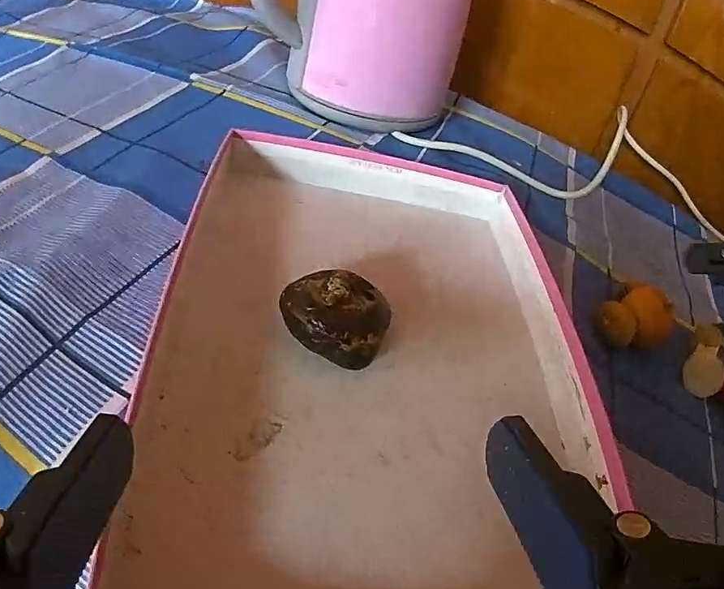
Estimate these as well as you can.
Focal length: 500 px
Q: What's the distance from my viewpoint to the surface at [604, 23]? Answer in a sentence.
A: The distance between the lens and the surface at [604, 23] is 434mm.
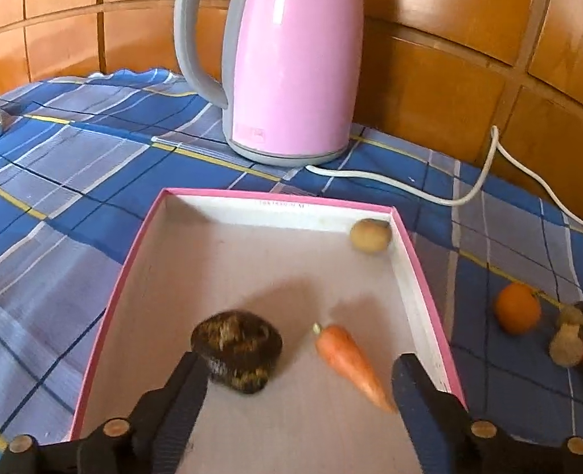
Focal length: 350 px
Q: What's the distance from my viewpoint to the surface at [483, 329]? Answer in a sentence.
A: The distance between the lens and the surface at [483, 329] is 233mm.
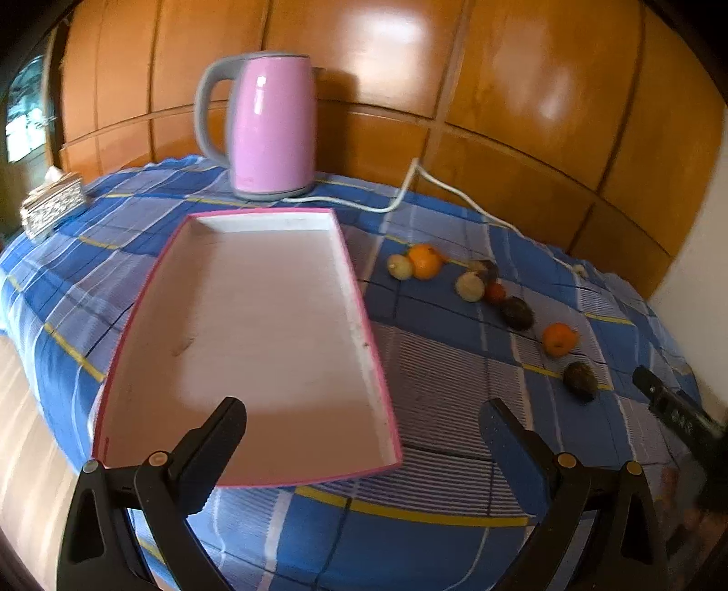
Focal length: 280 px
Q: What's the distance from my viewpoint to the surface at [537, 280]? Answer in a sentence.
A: The distance between the lens and the surface at [537, 280] is 380mm.
